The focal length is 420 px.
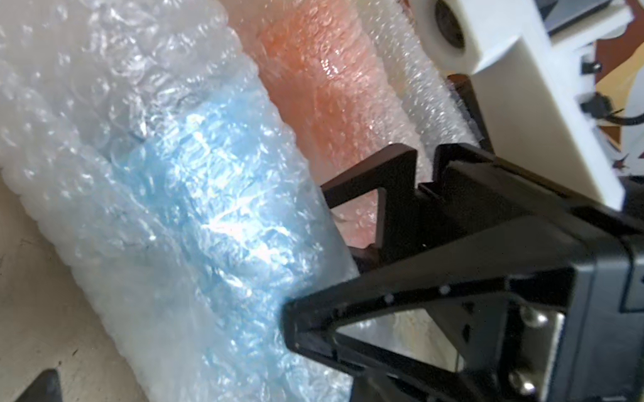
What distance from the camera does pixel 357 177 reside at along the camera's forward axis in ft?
0.668

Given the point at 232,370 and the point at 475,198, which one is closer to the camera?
the point at 232,370

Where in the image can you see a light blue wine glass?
(199,188)

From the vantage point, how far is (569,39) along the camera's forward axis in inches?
5.77

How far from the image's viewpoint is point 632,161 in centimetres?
54.4

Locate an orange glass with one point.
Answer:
(316, 64)

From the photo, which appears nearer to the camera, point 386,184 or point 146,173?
point 146,173

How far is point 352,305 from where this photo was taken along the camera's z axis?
5.57 inches

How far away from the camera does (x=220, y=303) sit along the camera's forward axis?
12.8 centimetres

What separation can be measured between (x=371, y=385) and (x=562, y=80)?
11.0 cm

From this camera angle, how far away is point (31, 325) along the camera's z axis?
0.138 m

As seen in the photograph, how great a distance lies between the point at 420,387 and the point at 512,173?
3.38 inches

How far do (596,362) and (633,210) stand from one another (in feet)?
0.202

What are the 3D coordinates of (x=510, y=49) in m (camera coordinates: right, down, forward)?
(0.057, -0.046, 0.151)

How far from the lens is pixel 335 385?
0.512ft

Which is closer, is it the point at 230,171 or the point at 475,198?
the point at 230,171

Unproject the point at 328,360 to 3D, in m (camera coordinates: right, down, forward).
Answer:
(0.000, 0.047, 0.145)

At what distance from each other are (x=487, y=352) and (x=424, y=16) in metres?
0.108

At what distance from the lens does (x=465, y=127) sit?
0.370 m
